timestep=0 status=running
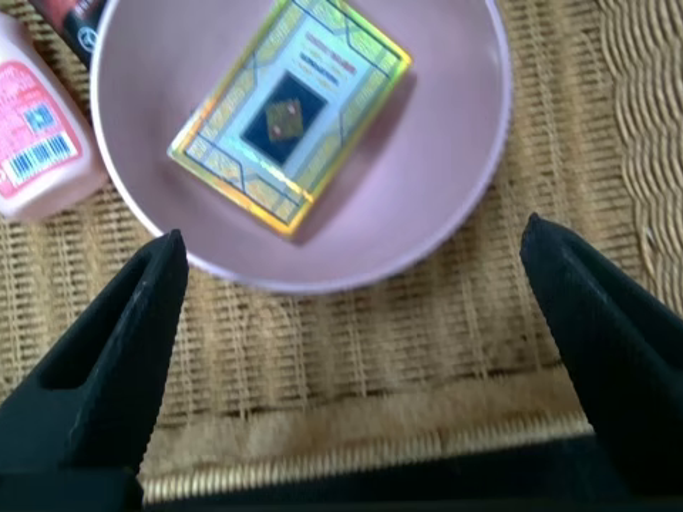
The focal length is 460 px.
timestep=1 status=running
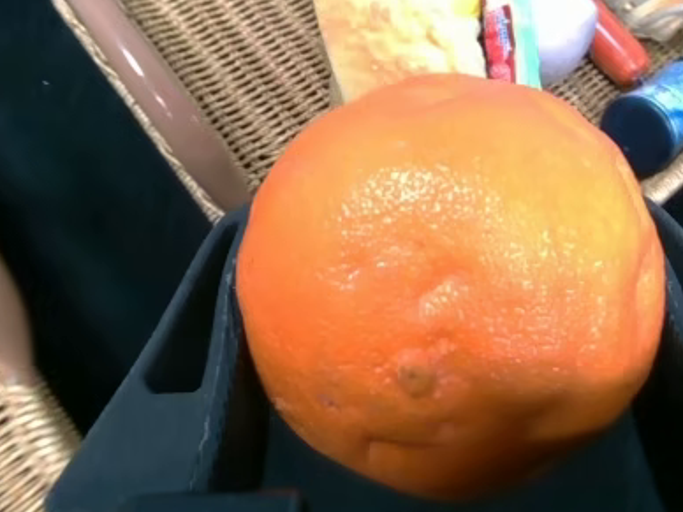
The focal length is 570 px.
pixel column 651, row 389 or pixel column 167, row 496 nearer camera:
pixel column 167, row 496
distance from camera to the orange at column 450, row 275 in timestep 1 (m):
0.070
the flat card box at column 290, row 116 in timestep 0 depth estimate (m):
0.195
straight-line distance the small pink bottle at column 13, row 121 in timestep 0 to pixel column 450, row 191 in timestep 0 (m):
0.189
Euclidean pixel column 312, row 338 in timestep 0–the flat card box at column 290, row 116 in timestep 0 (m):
0.107
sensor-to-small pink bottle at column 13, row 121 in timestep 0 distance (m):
0.192
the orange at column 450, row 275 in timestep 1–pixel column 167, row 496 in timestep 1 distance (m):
0.041
